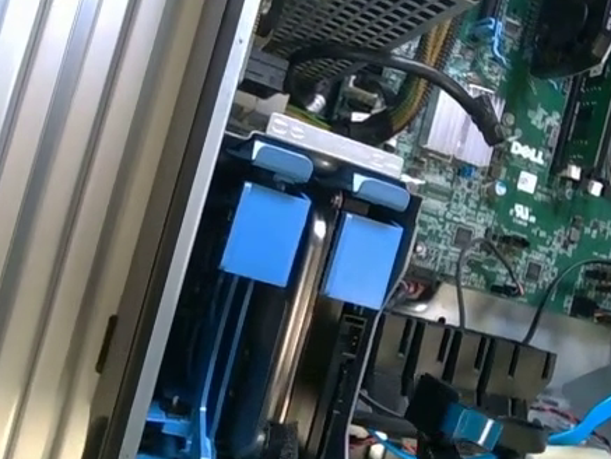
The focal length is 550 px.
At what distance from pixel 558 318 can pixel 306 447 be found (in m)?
0.27

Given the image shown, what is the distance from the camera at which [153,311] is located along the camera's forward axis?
0.452 ft

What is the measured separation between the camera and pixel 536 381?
0.880 ft

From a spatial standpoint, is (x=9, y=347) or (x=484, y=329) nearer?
(x=9, y=347)

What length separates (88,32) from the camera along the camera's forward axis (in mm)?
290

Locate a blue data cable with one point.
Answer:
(608, 410)

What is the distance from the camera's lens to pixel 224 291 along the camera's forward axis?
18.3 cm

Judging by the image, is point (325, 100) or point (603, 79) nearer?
point (325, 100)

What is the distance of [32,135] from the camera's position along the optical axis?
284 mm

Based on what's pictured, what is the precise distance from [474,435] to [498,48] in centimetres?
26.9

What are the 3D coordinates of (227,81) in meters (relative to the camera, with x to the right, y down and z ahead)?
(-0.020, -0.037, 0.139)

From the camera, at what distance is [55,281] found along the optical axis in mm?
290

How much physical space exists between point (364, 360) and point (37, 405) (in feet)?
0.66

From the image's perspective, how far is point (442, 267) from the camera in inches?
13.19

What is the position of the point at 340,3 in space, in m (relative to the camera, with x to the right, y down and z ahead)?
(0.012, -0.079, 0.192)

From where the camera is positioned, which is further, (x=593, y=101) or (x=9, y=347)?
(x=593, y=101)

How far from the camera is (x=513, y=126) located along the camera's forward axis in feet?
1.14

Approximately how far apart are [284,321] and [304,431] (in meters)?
0.04
